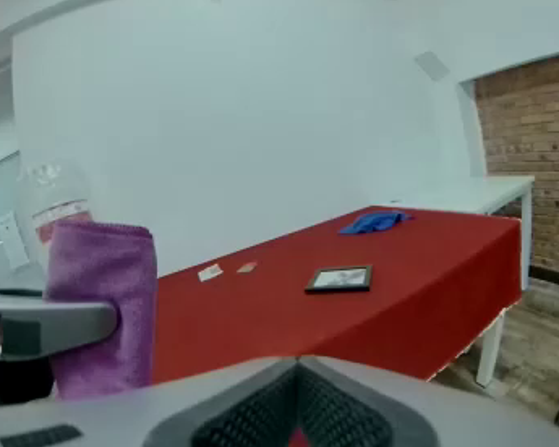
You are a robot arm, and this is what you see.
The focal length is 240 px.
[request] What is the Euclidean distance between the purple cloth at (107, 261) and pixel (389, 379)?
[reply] 17.2 cm or so.
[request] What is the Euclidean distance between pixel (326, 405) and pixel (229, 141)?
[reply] 112.3 cm or so.
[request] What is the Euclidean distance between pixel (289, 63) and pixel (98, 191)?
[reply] 107.9 cm or so.
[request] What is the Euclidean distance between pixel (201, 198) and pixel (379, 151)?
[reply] 100.5 cm or so.
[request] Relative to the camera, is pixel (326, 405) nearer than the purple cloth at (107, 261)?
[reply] Yes
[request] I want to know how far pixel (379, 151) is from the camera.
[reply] It's 132.3 cm away.
